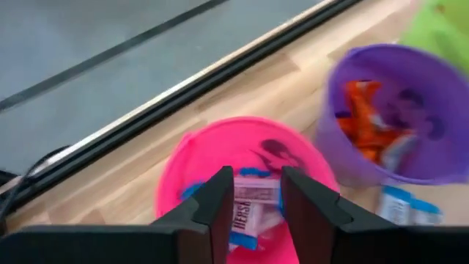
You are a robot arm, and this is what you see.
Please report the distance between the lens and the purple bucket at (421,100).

~27.0 centimeters

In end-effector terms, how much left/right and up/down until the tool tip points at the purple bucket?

20.1 centimeters to the right, then 0.0 centimeters up

